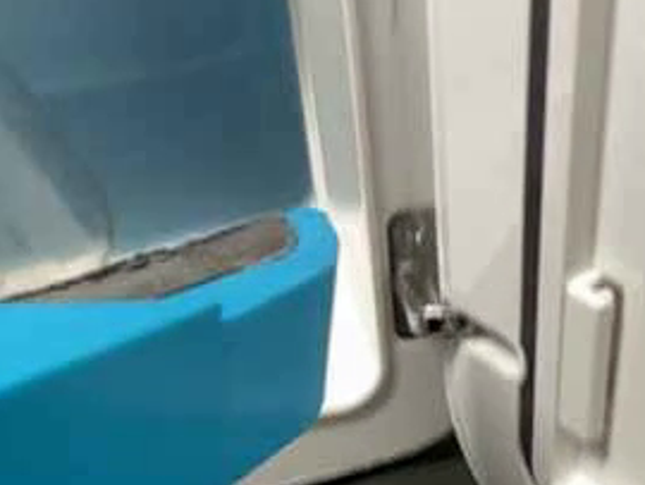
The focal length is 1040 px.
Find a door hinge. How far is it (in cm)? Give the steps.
Pixel: (424, 314)
Endpoints: (397, 212), (433, 334)
Apparent size = √((433 − 397)² + (334 − 212)²) = 127 px
Physical size ≈ 2.7 cm
Depth = focal length × physical size ÷ apparent size = 1040 × 2.7 ÷ 127 = 22.1 cm
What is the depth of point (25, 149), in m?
0.26
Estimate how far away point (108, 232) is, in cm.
28.8
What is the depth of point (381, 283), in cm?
22.8
